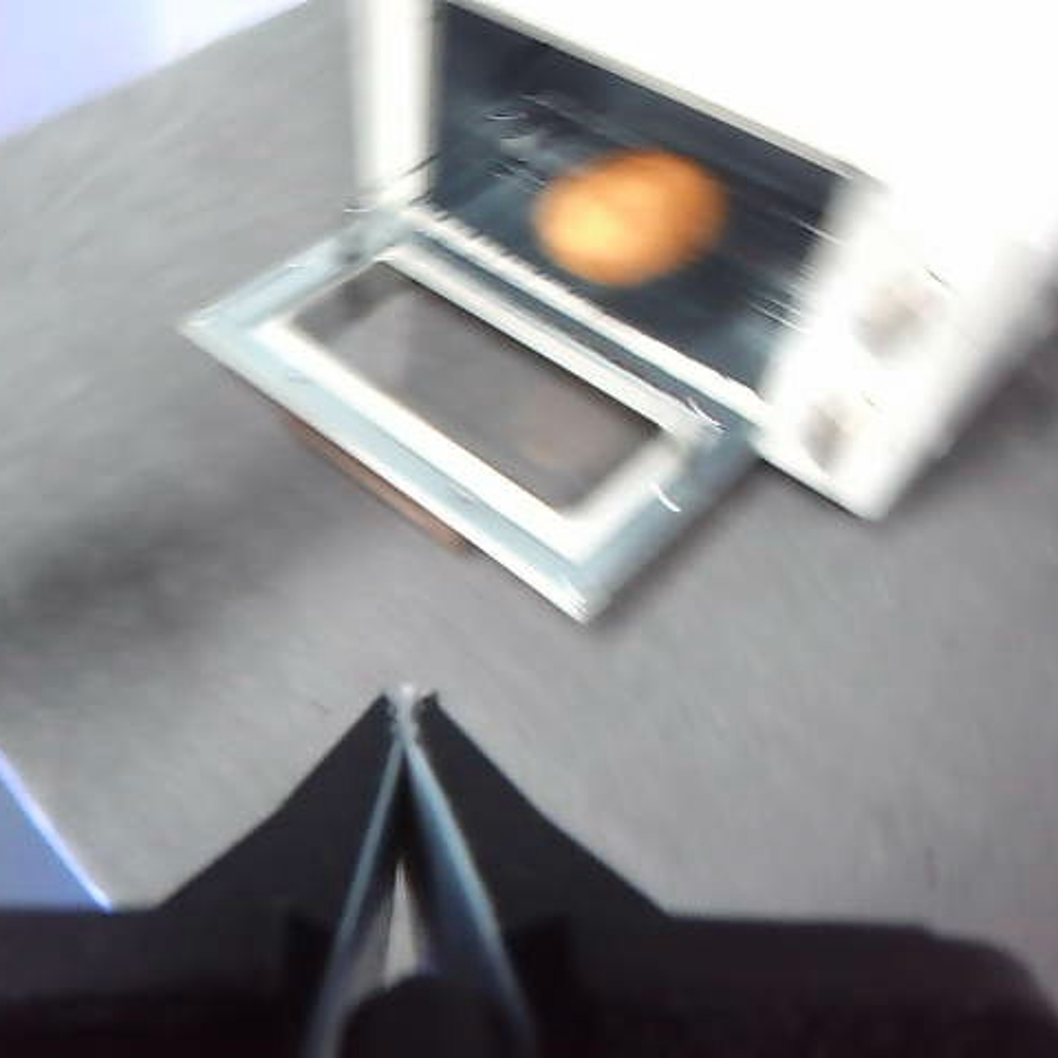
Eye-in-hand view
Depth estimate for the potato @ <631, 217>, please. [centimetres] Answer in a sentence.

The depth of the potato @ <631, 217> is 50.1 cm.

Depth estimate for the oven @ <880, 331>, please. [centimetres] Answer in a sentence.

The depth of the oven @ <880, 331> is 42.6 cm.

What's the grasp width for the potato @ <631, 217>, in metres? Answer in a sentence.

In reality, the potato @ <631, 217> is 0.068 m wide.

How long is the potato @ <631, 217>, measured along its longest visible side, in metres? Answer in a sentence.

The span of the potato @ <631, 217> along its longest direction is 0.095 m.

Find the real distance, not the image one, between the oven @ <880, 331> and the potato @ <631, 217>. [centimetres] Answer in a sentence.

Between the oven @ <880, 331> and the potato @ <631, 217>, the distance is 13.8 cm.

